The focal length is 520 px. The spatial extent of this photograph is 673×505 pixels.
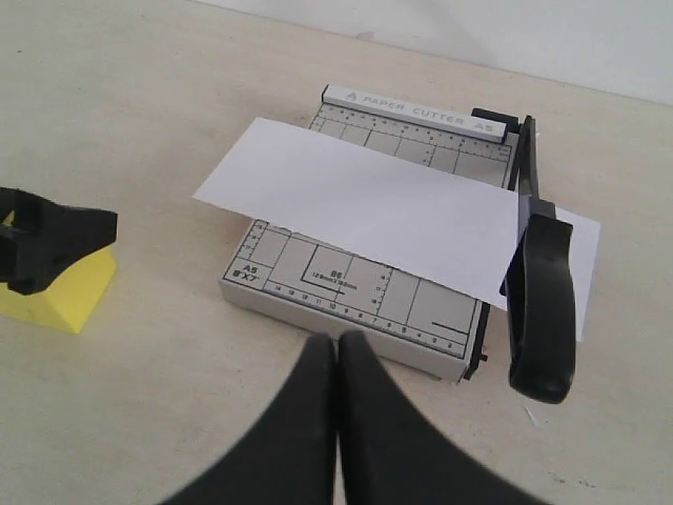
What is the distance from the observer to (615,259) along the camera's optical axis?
1.357 ft

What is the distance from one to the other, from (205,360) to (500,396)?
204 millimetres

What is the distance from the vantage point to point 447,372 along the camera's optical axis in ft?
1.122

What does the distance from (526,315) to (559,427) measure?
0.187 metres

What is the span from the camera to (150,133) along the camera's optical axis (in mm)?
517

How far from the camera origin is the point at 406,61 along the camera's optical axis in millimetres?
580

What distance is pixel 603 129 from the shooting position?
504 mm

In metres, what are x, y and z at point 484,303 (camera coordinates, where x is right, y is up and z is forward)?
(0.102, -0.049, 0.352)

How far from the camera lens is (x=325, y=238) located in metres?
0.387

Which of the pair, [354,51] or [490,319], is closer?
[490,319]

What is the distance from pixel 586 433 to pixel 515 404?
0.045 m

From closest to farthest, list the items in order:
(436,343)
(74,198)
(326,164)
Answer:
(436,343) → (326,164) → (74,198)

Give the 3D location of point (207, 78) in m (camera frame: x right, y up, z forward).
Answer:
(-0.138, 0.166, 0.568)

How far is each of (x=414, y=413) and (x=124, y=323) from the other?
353 millimetres

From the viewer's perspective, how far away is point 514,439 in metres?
0.333

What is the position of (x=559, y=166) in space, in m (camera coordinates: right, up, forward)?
(0.206, 0.058, 0.476)

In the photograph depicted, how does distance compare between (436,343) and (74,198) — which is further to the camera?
(74,198)

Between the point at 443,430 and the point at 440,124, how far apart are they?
0.251m

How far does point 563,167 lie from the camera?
0.475m

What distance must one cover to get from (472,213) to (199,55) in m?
0.376

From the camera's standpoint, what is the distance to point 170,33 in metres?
0.624

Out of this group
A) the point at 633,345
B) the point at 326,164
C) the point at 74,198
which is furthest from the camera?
the point at 74,198

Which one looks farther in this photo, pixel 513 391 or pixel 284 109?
pixel 284 109
